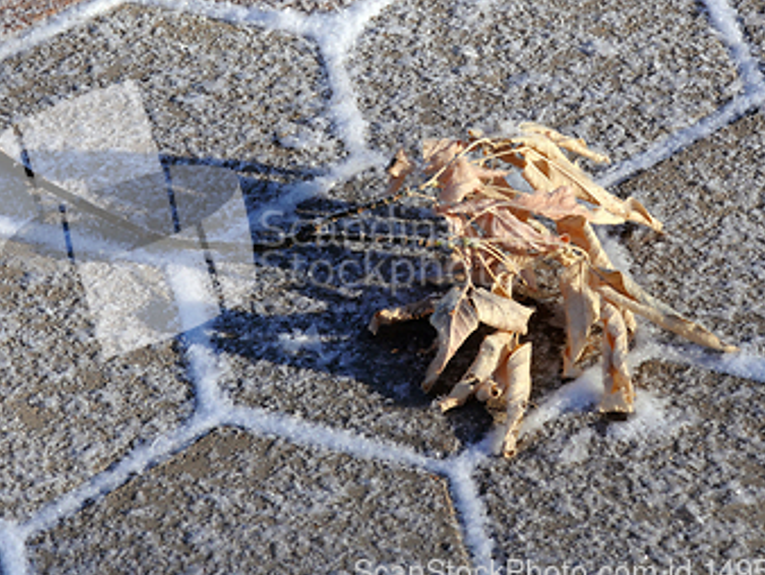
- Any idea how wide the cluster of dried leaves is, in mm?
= 144
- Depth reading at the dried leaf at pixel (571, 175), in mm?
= 848
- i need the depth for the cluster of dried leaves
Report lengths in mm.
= 842
